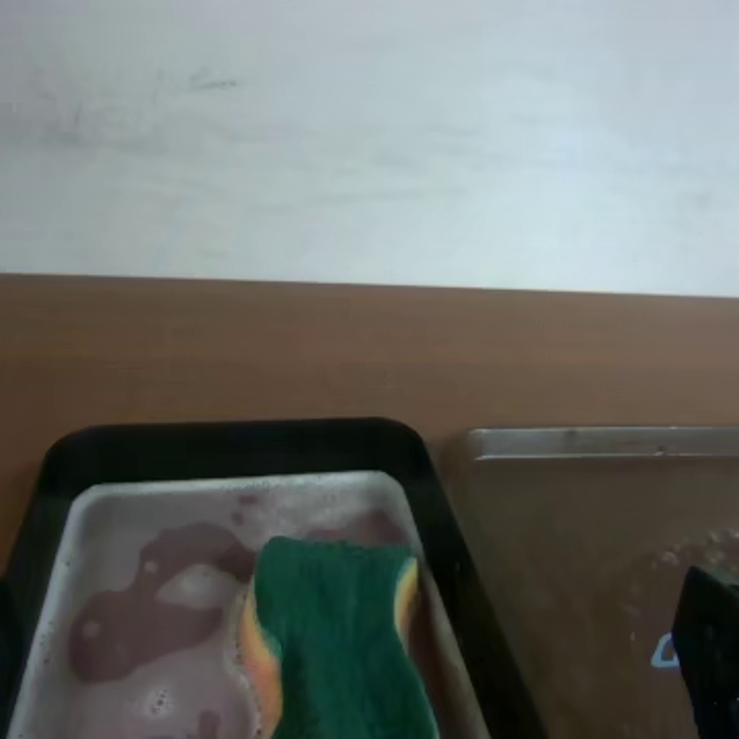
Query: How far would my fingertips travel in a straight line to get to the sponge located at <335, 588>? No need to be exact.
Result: about 18 cm
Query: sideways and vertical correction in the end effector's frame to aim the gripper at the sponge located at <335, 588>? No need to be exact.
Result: left by 1 cm, down by 12 cm
